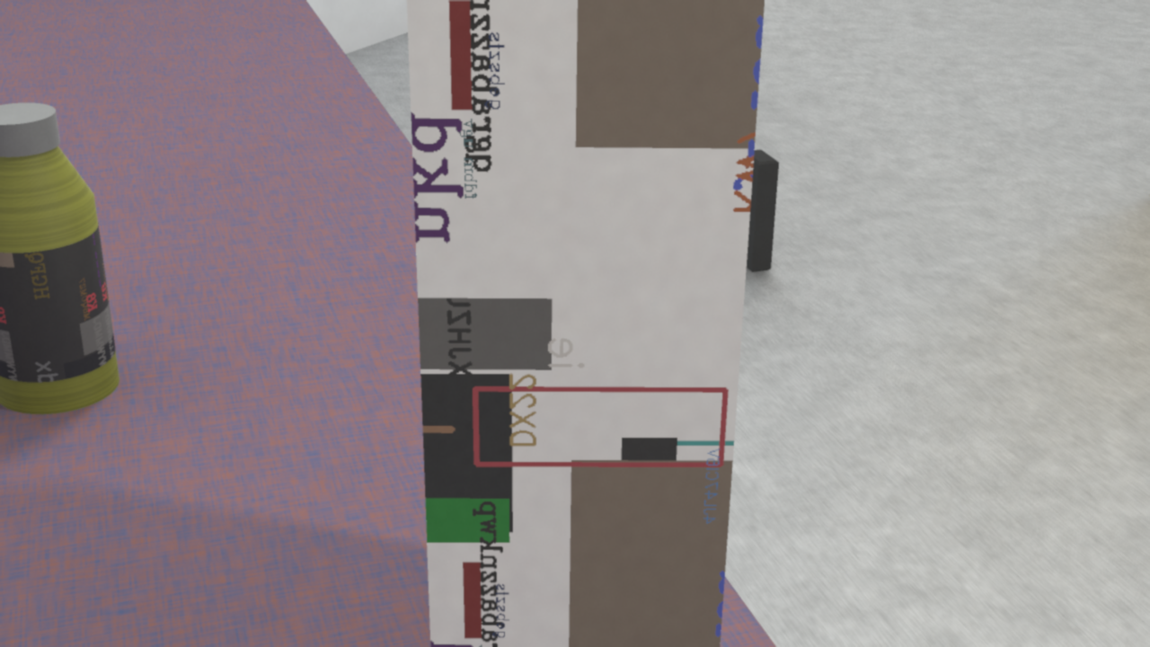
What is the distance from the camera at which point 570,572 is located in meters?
0.263

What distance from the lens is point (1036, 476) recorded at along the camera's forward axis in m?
1.966

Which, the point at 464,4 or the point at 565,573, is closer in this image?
the point at 464,4

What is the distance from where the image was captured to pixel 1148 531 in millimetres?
1844

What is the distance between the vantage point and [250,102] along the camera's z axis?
39.47 inches

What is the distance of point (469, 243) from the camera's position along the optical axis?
0.235m

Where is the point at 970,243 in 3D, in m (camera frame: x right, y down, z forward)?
(0.770, -0.157, 2.761)

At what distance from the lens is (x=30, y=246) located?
0.557 meters

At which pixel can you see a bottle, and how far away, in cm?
[49,274], 56.4 cm

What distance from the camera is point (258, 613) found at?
18.39 inches

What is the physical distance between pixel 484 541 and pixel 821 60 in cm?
391.0

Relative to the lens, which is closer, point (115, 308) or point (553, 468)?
point (553, 468)

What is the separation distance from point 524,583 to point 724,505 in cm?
4.0

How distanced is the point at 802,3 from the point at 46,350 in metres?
4.375

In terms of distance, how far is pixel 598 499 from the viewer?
0.256 meters

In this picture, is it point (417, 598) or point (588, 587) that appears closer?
point (588, 587)

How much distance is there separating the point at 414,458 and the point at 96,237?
6.34 inches

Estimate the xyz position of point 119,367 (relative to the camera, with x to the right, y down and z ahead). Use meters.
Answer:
(-0.201, 0.020, 0.627)
